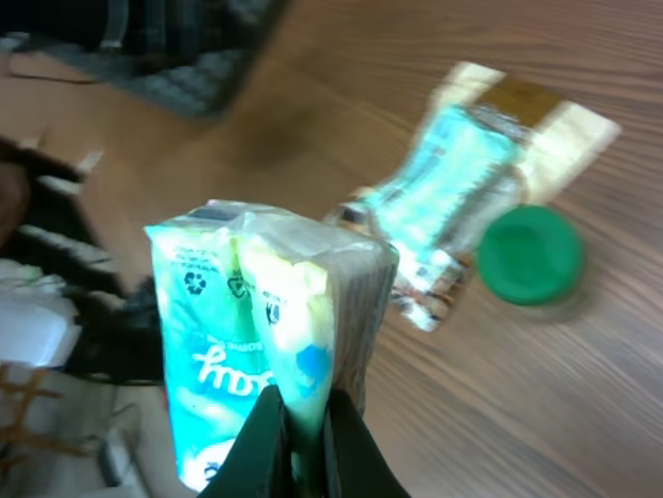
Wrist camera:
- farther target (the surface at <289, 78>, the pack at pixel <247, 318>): the surface at <289, 78>
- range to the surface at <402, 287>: 40 centimetres
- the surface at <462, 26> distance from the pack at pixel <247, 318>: 48 centimetres
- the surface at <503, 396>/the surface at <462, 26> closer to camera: the surface at <503, 396>
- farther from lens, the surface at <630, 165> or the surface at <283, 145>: the surface at <283, 145>
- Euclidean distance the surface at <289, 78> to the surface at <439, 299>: 40 centimetres
